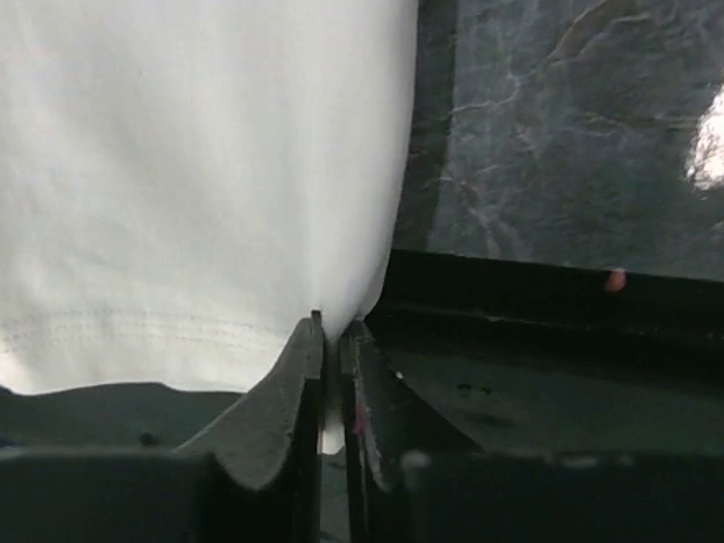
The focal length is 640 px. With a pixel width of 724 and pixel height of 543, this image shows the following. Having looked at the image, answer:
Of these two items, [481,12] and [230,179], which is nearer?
[481,12]

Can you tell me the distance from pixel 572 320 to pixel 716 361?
0.092ft

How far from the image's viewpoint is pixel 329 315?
0.465 feet

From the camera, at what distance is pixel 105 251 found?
153mm

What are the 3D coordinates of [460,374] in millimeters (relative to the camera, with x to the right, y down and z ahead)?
(23, 24, 150)

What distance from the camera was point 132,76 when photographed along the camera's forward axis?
0.450 ft

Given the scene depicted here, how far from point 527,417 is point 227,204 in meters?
0.083

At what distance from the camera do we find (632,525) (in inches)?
1.28

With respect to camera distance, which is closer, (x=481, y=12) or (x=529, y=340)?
(x=481, y=12)

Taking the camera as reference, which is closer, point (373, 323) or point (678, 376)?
point (678, 376)

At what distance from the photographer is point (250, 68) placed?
13.1 centimetres

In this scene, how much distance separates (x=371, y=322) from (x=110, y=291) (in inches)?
2.56

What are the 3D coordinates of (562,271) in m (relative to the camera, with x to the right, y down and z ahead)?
(0.041, 0.000, 0.134)

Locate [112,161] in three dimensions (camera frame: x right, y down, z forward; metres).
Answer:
(-0.057, -0.025, 0.145)

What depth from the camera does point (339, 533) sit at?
177mm

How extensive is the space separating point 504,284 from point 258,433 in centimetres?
7.3

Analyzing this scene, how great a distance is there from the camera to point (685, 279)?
0.126m

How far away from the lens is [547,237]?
13.2 cm

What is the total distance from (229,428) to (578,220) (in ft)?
0.265

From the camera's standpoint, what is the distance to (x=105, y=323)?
0.525ft

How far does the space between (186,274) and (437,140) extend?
0.067 meters
